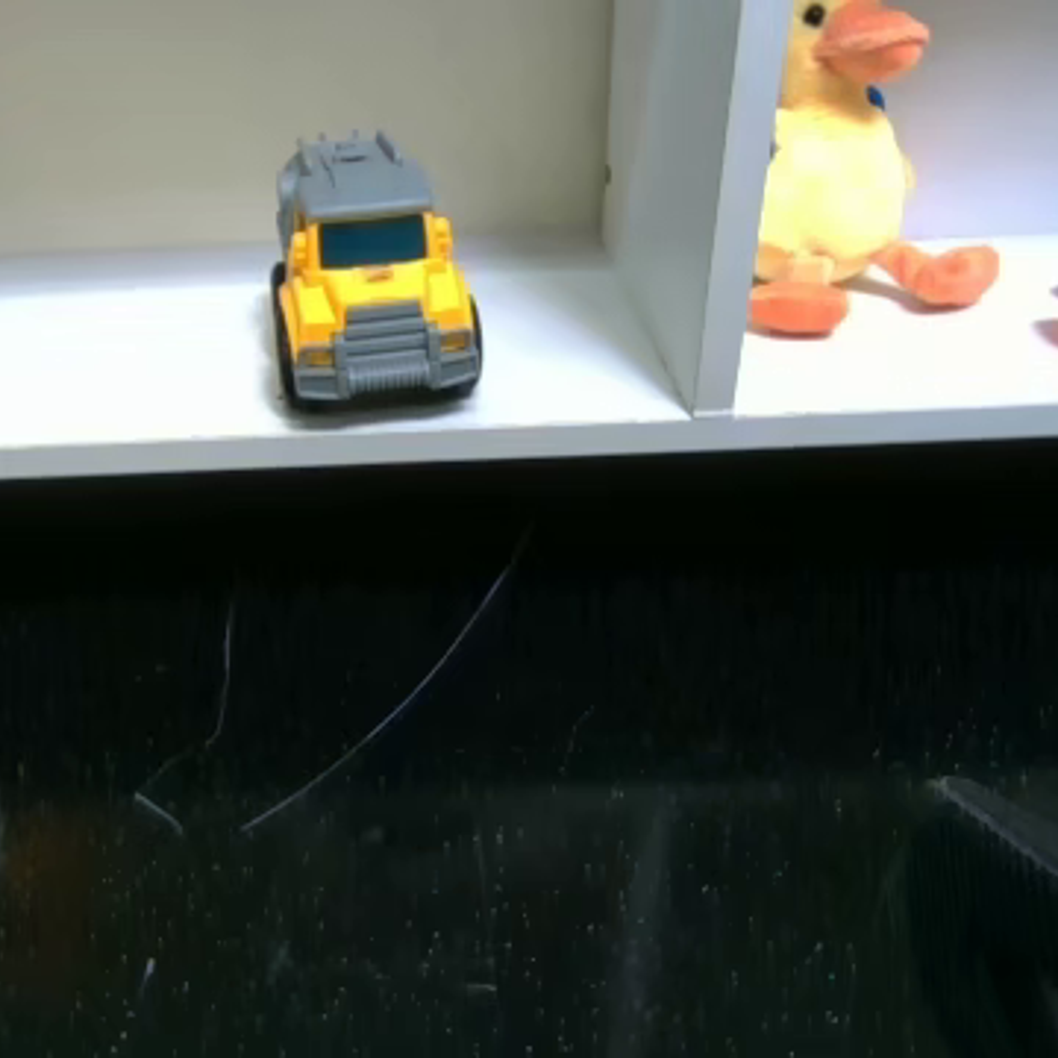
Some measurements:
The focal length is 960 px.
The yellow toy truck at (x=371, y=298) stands 71 millimeters high.
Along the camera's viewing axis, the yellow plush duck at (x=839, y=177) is 335 millimeters out.
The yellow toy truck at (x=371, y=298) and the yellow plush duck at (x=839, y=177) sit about 181 millimeters from each other.
